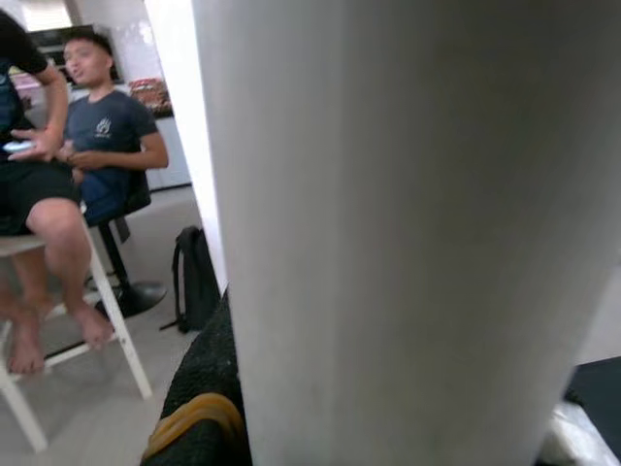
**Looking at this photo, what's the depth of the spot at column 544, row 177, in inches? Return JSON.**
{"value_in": 1.6}

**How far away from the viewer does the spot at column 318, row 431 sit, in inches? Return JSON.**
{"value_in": 2.5}

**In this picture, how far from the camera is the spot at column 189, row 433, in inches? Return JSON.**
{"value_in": 2.4}

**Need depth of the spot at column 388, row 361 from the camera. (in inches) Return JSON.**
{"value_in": 2.1}

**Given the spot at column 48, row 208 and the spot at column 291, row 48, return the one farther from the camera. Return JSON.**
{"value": "spot at column 48, row 208"}

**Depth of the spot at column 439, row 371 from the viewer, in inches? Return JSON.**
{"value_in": 2.1}

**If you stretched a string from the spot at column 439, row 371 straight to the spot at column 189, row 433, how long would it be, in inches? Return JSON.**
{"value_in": 1.6}

